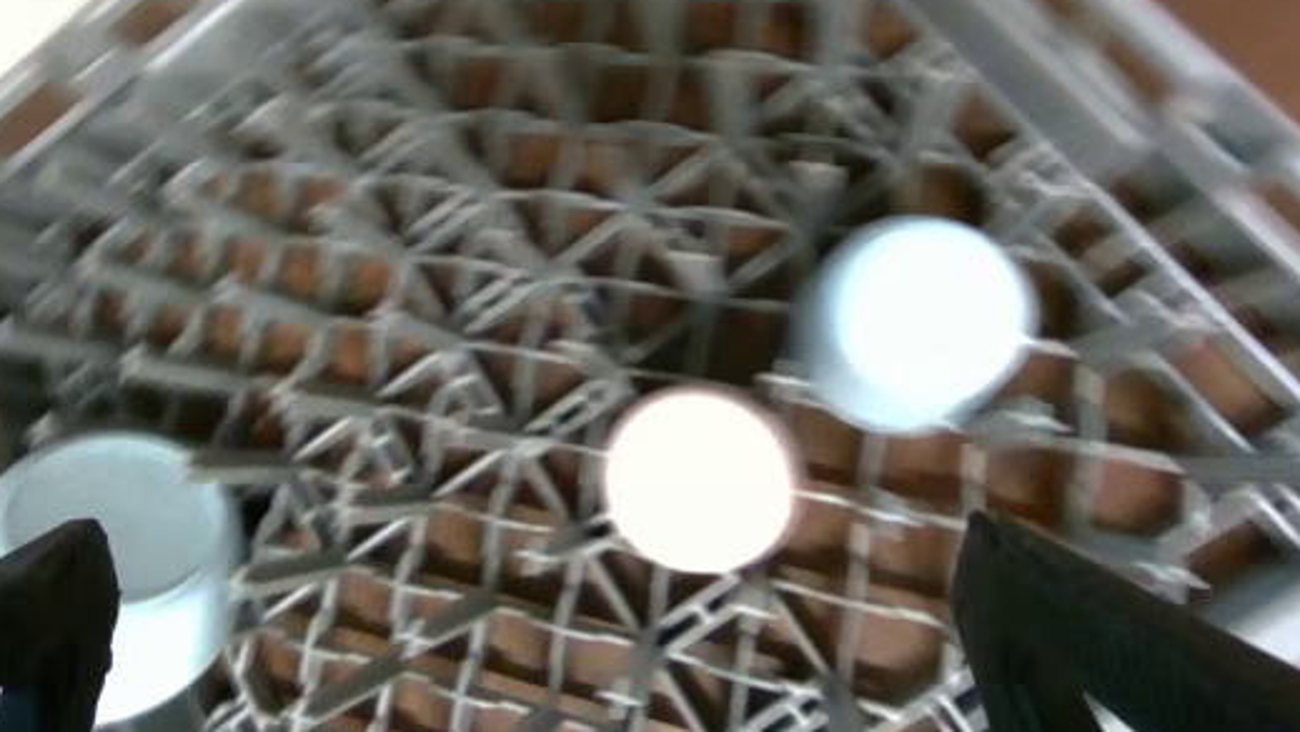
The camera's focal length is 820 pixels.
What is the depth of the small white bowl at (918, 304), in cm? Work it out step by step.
Real size ~ 6.3 cm
Opposite edges: (837, 250), (984, 397)
Size in the image = sqrt((984 - 837)**2 + (397 - 250)**2) = 208 px
Depth = focal length * real size / size in the image = 820 * 6.3 / 208 = 24.8 cm
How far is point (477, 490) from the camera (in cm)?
37.8
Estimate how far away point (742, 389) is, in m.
0.35
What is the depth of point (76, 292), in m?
0.46
